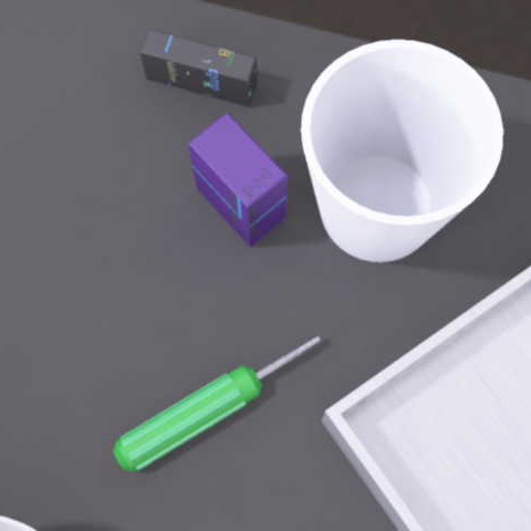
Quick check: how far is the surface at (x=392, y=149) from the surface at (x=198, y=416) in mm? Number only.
147
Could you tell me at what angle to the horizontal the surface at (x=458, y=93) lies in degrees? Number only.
82
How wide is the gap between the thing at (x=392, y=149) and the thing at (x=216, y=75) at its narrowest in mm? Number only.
46
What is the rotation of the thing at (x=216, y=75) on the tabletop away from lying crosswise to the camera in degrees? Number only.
17
